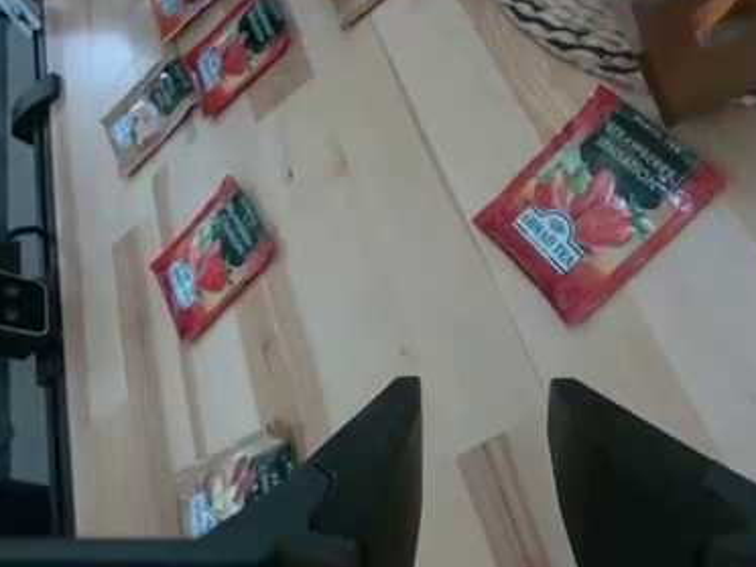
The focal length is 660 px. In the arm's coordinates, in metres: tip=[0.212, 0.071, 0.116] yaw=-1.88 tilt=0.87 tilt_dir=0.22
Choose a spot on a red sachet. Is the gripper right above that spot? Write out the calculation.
Red sachet: pixel (600, 200)
Spot straight below the gripper: (660, 465)
Gap right in the image ≈ -0.009 m
Gap up in the image ≈ 0.097 m
Image right, in the arm's axes = (cos(yaw), sin(yaw)) = (cos(-1.88), sin(-1.88)) = (-0.304, -0.953)
Image up, in the arm's axes = (-sin(yaw), cos(yaw)) = (0.953, -0.304)
Move = gap right × image right + gap up × image up = -0.009 × (-0.304, -0.953) + 0.097 × (0.953, -0.304) = (0.095, -0.021) m
Goal = tip + move = (0.212, 0.071) + (0.095, -0.021) = (0.307, 0.050) m
Length of the move = √(0.095² + (-0.021)²) = 0.097 m
Lined up (within 0.02 m)? 0.097 ≥ 0.02, so no
